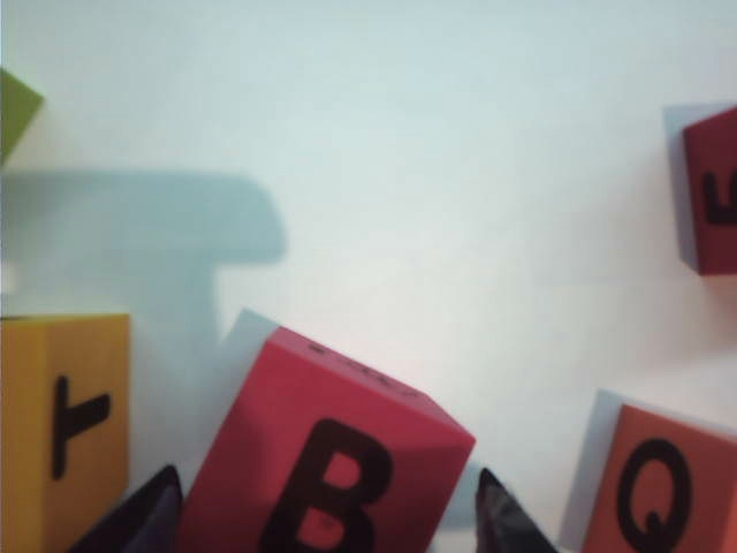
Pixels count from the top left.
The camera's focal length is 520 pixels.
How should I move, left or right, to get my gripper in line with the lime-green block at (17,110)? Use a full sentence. The lime-green block at (17,110) is positioned to the gripper's left.
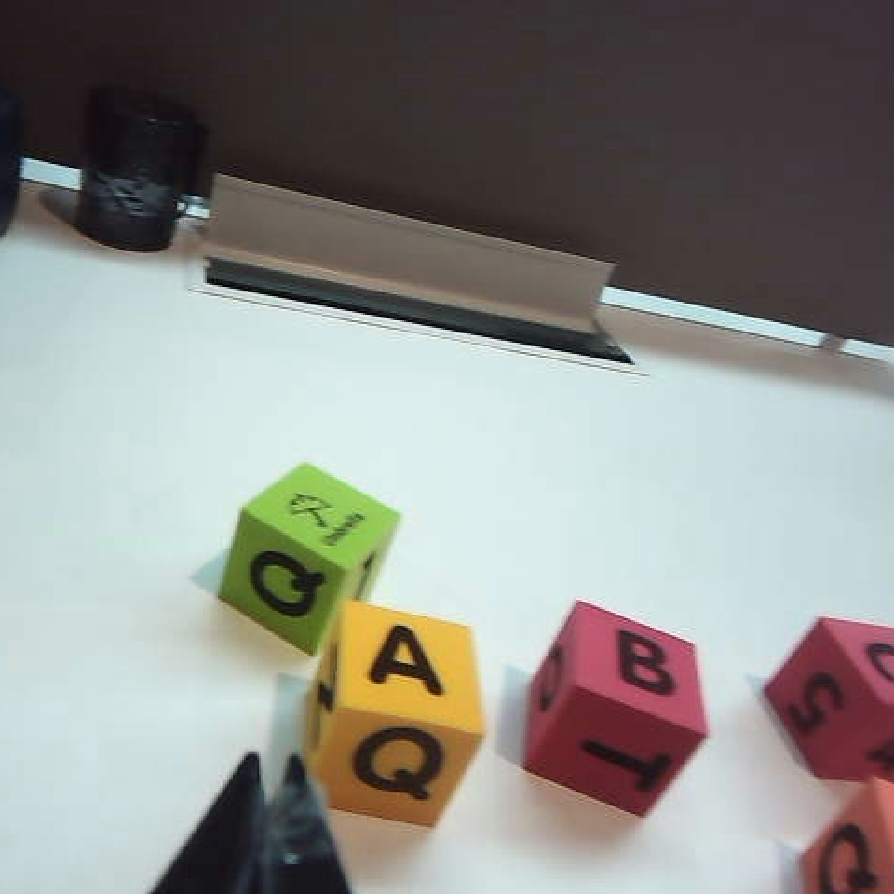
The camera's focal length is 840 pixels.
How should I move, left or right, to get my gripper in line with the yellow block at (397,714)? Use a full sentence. The yellow block at (397,714) is positioned to the gripper's right.
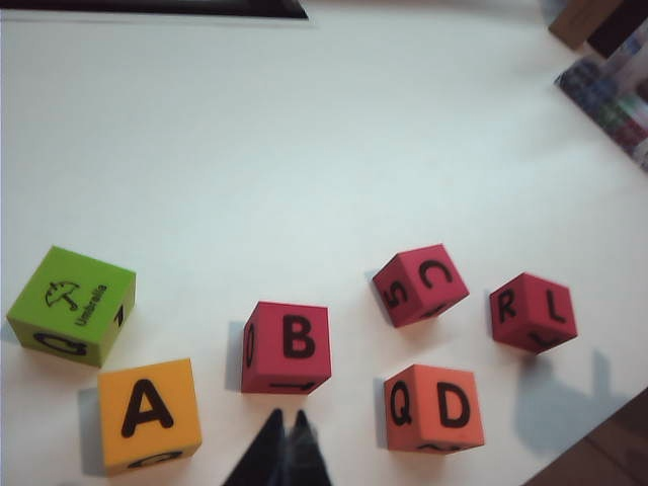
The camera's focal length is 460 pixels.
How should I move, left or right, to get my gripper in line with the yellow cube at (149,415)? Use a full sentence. The yellow cube at (149,415) is positioned to the gripper's left.
